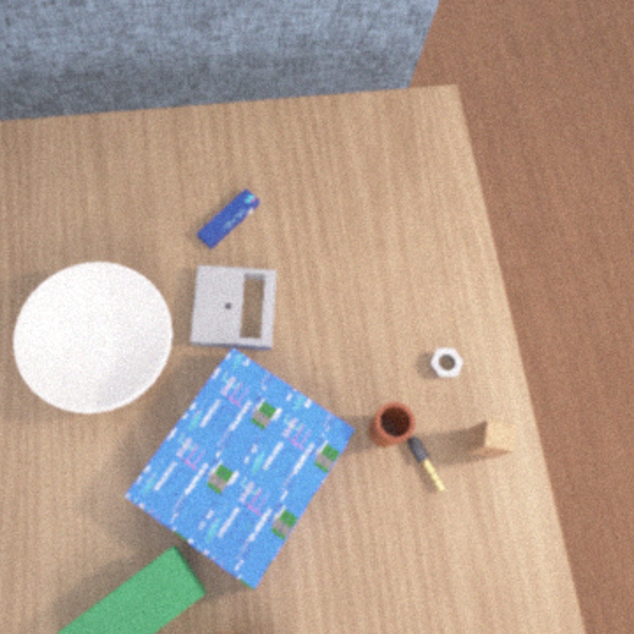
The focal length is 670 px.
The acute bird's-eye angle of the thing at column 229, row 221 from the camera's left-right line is 48°.
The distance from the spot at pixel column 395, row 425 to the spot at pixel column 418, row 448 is 2.8 cm.
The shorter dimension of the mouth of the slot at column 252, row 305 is 2.0 cm.
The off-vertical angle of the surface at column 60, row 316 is 59°.
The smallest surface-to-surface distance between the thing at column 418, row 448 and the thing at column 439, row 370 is 5.8 cm.
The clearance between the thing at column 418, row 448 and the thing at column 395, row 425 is 0.6 cm.
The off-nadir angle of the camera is 19°.
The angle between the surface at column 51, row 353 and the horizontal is 29°.
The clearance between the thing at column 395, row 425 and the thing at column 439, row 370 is 5.6 cm.
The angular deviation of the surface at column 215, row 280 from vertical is 90°.
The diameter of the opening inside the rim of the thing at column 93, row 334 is 13.3 cm.
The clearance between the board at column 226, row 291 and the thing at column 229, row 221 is 2.2 cm.
